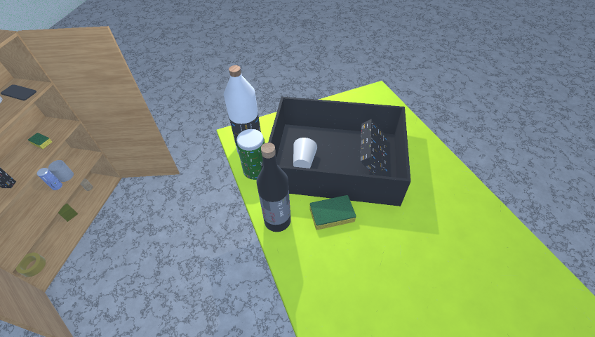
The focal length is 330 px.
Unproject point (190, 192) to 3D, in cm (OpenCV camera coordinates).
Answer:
(-66.9, 14.7, 204.3)

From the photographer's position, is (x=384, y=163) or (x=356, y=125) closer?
(x=384, y=163)

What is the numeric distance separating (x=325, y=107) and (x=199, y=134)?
4.966 ft

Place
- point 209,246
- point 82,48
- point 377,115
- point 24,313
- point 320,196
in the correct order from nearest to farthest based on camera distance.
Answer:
point 320,196 < point 377,115 < point 24,313 < point 82,48 < point 209,246

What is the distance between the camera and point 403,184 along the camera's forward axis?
0.869 metres

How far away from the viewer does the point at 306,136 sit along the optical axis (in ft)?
3.701

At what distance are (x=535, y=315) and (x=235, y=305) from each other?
1254 mm

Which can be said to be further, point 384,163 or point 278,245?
point 384,163

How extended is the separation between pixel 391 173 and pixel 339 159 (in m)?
0.169

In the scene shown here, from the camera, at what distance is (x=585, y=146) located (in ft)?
7.271

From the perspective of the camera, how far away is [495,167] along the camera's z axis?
211.7 centimetres

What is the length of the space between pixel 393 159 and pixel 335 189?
254mm

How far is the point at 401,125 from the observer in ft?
3.330

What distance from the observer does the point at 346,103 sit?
1055 millimetres

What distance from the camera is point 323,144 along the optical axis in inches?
43.44

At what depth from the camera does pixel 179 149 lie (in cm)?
227.6

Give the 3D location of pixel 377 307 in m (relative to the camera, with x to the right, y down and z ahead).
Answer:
(0.190, 0.327, 0.772)

